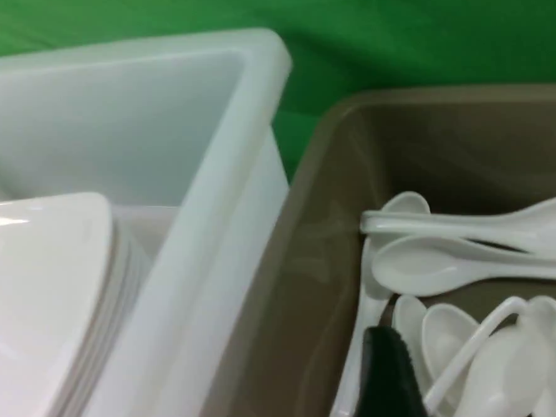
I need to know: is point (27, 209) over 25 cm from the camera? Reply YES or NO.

YES

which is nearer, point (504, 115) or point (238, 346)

Point (238, 346)

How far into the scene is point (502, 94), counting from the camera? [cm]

31.5 cm

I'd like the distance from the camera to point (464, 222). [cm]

32.9 cm

